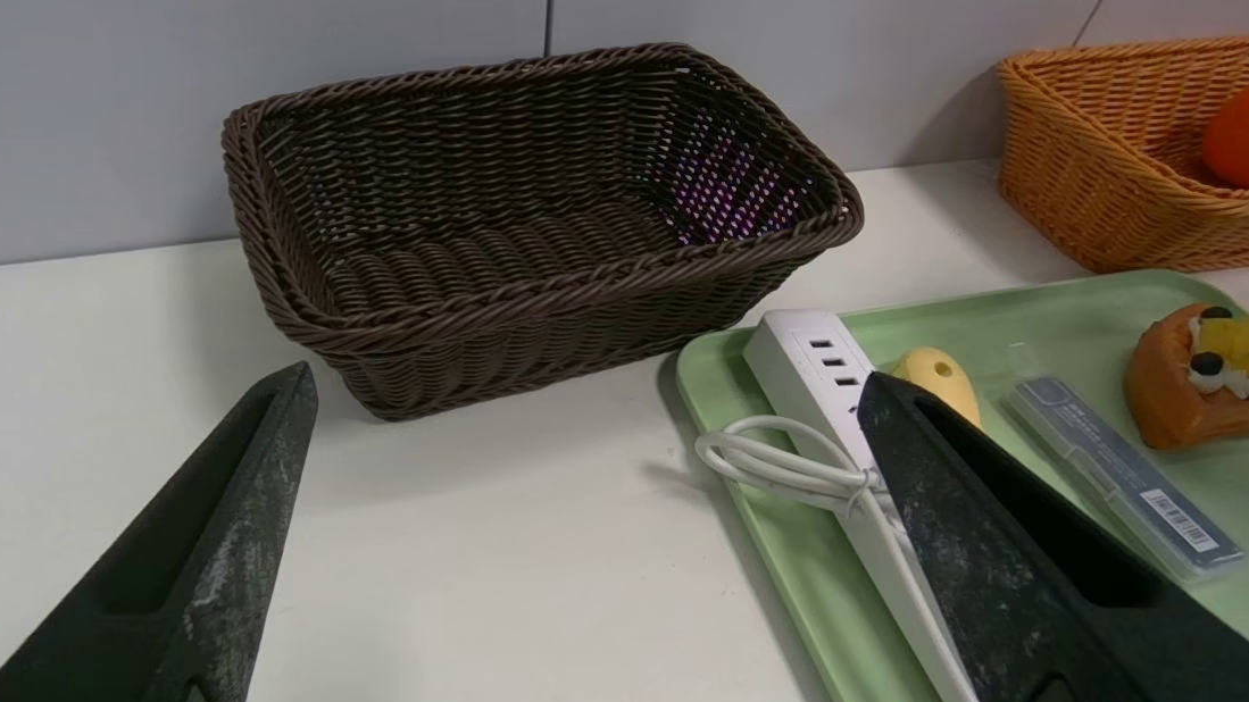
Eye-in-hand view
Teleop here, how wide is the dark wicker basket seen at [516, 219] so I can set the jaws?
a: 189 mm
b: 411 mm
a
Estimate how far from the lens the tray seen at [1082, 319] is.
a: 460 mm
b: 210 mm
a
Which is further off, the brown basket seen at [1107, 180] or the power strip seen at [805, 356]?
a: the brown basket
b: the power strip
a
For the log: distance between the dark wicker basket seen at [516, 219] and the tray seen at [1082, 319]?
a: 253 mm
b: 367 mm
b
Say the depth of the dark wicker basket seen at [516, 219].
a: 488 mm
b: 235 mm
a
